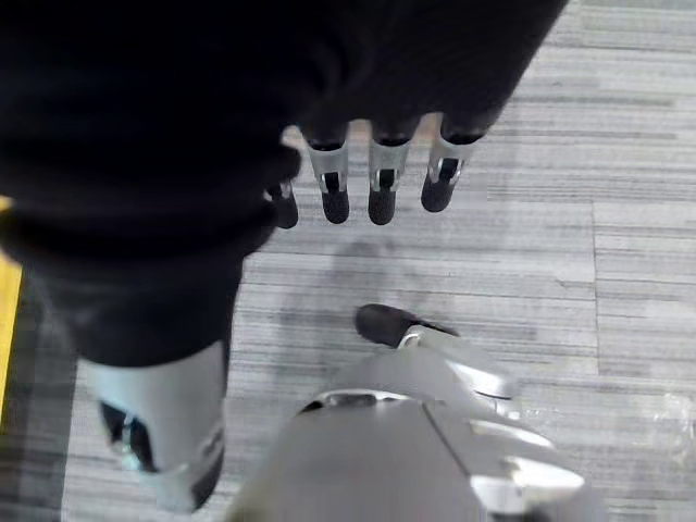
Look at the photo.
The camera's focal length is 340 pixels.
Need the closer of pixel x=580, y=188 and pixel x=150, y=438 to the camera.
pixel x=150, y=438
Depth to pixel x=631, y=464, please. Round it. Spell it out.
fifty-five centimetres
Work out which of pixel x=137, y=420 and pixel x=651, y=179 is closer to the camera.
pixel x=137, y=420
